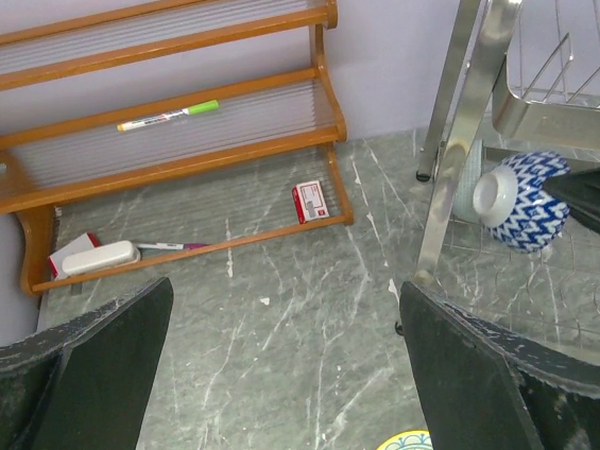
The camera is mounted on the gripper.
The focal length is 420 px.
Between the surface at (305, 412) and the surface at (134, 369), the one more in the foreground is the surface at (134, 369).
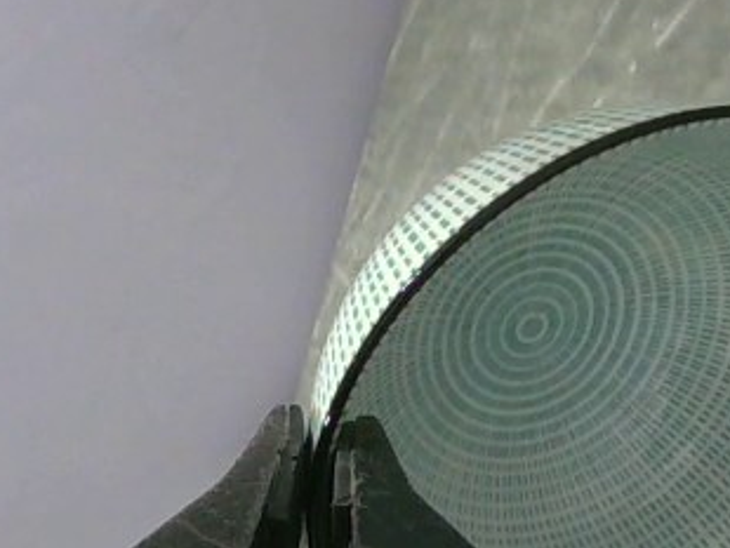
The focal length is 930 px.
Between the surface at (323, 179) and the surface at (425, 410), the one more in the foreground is the surface at (425, 410).
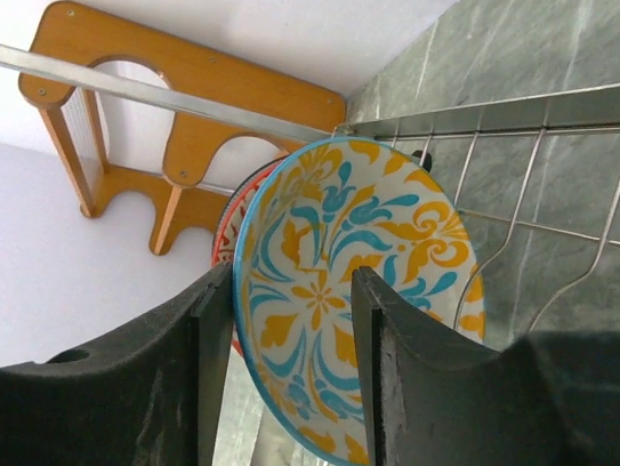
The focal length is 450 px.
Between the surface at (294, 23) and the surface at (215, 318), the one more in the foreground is the surface at (215, 318).
